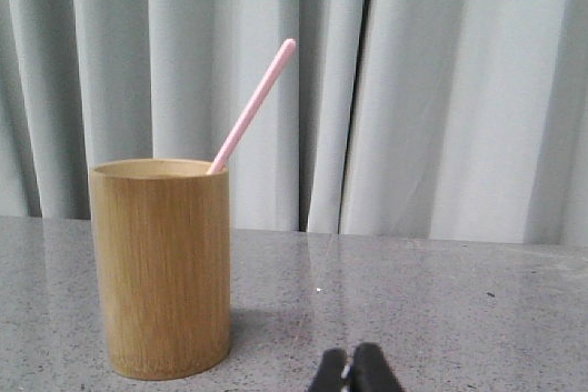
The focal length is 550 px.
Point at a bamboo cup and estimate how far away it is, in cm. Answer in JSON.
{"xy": [159, 211], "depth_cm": 31.3}
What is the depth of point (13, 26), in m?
0.649
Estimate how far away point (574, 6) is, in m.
0.624
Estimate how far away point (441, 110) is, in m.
0.690
